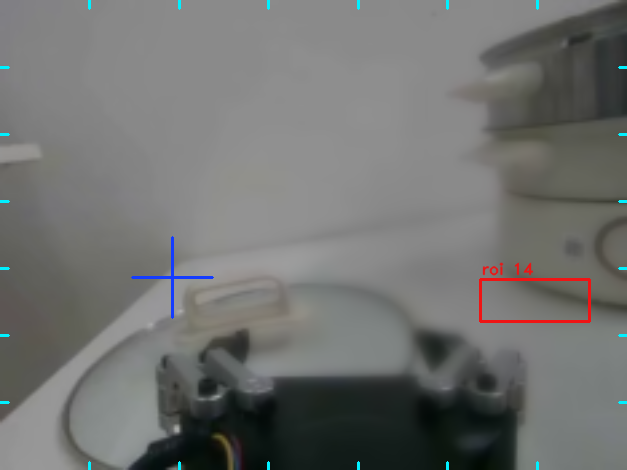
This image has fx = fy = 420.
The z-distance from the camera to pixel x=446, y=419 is 5.7 inches.
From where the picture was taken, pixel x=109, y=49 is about 24.9 inches away.
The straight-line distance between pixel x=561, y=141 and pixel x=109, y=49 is 24.5 inches.
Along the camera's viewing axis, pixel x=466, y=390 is 6.2 inches out.
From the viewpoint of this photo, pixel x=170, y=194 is 27.2 inches away.
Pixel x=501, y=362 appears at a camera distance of 6.8 inches.
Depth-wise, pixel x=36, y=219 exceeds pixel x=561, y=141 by 14.6 inches.
